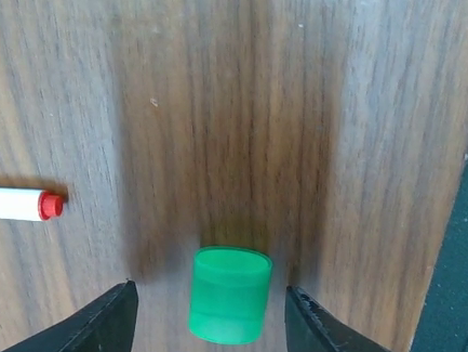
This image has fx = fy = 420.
Would the green cap make it through a 2 in-wide passage? Write 1 for yes and 0 for no. 1
